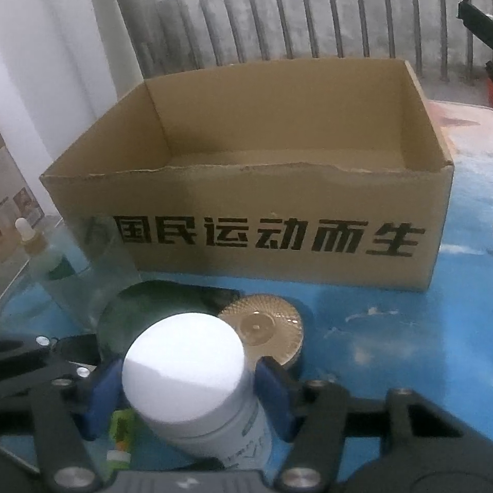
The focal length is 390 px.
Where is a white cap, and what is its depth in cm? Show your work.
Position in the image: (186, 379)
Edges: (139, 414), (237, 335)
Apparent size = sqrt((237 - 139)**2 + (414 - 335)**2) = 126 px
Physical size ~ 4.3 cm
Distance = focal length * physical size / apparent size = 390 * 4.3 / 126 = 13.3 cm
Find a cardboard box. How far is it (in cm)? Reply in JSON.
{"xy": [286, 170], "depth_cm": 22.4}
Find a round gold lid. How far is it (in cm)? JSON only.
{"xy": [266, 323], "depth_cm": 23.4}
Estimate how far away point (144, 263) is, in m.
0.354
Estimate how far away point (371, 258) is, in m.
0.255
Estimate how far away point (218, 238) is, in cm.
29.3
